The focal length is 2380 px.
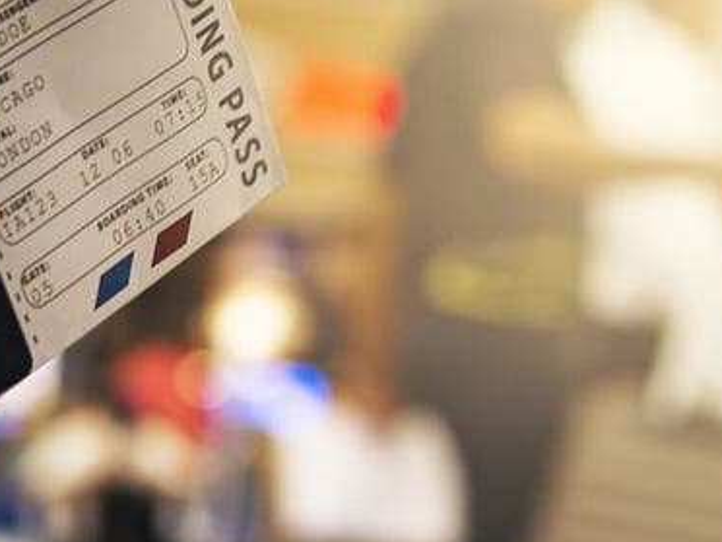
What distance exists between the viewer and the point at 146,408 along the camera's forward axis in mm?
13693

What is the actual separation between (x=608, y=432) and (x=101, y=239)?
164 inches

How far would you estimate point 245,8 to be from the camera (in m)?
14.2

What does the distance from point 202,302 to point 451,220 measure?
37.9 ft

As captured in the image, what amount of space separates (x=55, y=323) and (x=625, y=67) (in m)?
4.92

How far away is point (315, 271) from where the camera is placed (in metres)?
16.1

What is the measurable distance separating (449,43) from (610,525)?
41.4 inches

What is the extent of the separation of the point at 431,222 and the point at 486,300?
0.18 metres

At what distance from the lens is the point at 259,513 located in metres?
11.5

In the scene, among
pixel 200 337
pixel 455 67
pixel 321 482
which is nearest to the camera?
pixel 455 67

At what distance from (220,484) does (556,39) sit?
323 inches

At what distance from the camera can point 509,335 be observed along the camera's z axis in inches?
177

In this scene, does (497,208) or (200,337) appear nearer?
(497,208)

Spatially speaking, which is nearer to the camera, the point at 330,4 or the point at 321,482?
the point at 321,482

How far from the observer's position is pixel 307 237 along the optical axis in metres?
15.8

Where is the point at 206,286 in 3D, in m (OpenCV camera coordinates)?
(-1.04, 0.10, 15.94)

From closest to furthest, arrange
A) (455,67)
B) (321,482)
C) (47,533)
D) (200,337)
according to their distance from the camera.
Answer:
(455,67)
(321,482)
(47,533)
(200,337)

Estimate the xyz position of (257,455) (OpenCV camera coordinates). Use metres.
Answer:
(-0.52, 0.92, 11.81)

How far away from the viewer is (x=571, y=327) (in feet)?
14.9

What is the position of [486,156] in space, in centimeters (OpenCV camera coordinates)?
(24, -22, 453)

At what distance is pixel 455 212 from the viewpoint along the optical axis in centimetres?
456

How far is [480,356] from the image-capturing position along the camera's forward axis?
177 inches

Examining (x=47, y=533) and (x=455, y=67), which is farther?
(x=47, y=533)
